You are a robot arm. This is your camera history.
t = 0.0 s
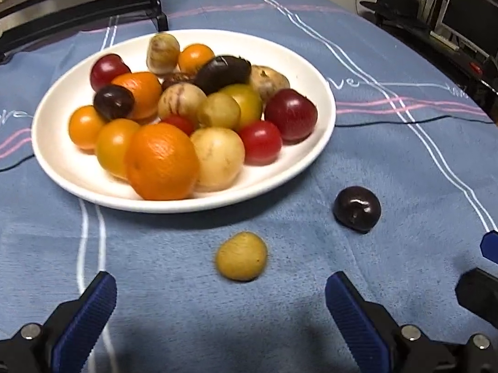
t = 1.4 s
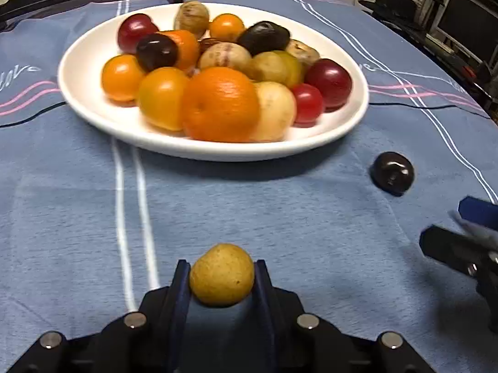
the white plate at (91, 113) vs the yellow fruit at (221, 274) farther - the white plate
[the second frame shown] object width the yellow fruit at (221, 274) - 0.026 m
